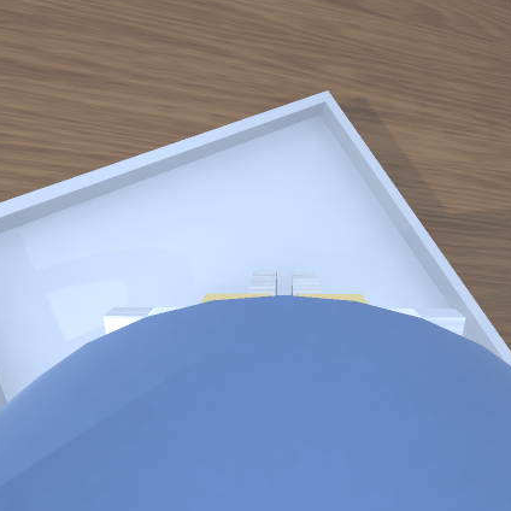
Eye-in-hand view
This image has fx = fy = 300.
Distance from the jaw tips to the surface at (263, 31) along the approach axis?
Answer: 0.094 m
Distance from the jaw tips to the surface at (388, 227) along the approach axis?
Answer: 0.037 m
lateral offset of the surface at (263, 31) from the gripper fingers?
Answer: 0.013 m left
Estimate the left/right move needed to align the gripper with the surface at (388, 227).
Answer: 0.055 m right
